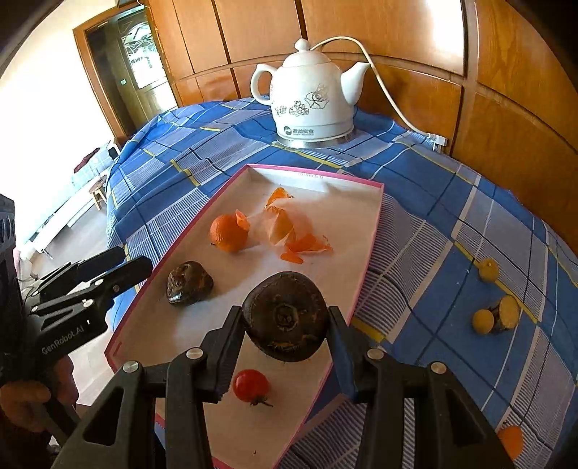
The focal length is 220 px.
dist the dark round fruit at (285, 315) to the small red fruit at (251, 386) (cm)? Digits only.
7.4
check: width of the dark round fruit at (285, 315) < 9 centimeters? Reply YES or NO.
YES.
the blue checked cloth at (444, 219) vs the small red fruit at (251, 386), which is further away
blue checked cloth
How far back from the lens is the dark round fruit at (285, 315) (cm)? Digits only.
10.2
